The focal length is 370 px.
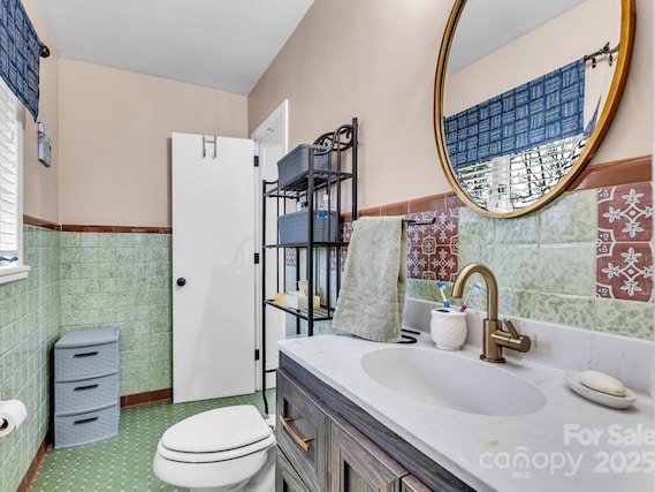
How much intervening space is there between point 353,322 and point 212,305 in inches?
70.2

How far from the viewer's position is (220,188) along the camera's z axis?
2.73 meters

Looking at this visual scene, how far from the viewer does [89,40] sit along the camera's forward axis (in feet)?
7.35

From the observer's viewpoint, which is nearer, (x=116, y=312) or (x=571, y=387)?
(x=571, y=387)

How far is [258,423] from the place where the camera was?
151cm

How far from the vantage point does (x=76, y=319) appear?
2451 millimetres

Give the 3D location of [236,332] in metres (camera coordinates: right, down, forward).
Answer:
(-0.70, 0.66, 2.77)

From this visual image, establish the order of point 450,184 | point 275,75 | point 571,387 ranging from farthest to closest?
1. point 275,75
2. point 450,184
3. point 571,387

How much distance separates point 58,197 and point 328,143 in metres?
1.91

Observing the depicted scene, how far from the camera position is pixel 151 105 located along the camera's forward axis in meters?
2.71

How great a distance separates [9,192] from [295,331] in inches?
62.0

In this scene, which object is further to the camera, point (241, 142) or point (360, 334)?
point (241, 142)

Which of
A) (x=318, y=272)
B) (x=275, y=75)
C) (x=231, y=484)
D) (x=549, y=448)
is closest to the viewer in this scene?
(x=549, y=448)

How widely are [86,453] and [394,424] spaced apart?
7.13 feet

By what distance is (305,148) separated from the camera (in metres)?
1.64

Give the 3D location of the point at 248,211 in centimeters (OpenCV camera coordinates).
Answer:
(-62, -27, 281)

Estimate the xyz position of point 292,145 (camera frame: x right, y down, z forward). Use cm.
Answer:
(-22, -63, 229)

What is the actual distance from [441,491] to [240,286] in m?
2.39

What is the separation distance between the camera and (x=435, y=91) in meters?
1.18

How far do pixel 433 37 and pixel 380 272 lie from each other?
788 millimetres

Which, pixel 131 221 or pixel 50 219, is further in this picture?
pixel 131 221

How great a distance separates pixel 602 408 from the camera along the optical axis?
66 centimetres

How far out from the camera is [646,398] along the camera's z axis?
69 cm
